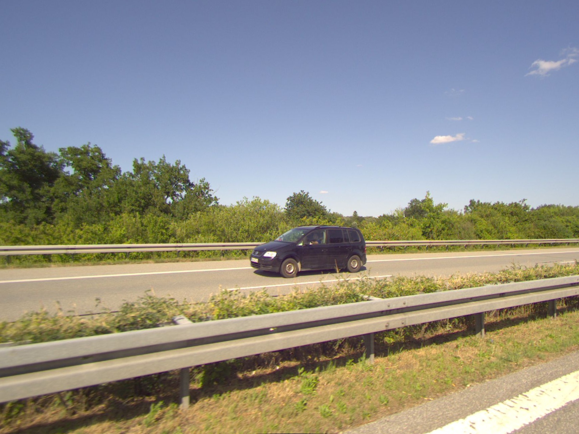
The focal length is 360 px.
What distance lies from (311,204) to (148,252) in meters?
27.9

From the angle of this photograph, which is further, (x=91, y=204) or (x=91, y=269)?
(x=91, y=204)

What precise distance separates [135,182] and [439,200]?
3407cm

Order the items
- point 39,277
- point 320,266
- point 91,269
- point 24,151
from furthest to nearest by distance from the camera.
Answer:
point 24,151 > point 320,266 > point 91,269 > point 39,277

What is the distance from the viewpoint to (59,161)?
58782 millimetres

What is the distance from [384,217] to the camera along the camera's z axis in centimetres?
3024

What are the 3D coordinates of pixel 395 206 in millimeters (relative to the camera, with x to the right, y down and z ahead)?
(9940, -945, 33274)

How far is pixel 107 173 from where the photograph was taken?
151ft

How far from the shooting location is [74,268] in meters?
12.0

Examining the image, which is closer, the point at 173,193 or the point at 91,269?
the point at 91,269

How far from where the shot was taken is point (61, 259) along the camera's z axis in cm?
1340

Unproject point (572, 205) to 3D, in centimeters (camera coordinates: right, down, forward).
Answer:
(3614, -134, 4486)

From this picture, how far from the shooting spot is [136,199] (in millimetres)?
41432

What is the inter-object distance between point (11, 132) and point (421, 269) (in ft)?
195

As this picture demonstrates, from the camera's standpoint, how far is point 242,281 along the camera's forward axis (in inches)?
399

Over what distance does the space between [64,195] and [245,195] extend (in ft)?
131

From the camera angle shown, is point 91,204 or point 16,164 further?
point 16,164

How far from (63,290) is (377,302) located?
324 inches

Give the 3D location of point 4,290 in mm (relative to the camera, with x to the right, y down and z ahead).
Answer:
(-6761, 1678, 8582)

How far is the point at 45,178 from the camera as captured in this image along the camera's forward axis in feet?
181

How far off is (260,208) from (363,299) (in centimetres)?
1907

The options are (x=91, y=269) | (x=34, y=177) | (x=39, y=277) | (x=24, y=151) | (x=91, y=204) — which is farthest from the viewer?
(x=34, y=177)

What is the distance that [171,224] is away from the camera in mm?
19804
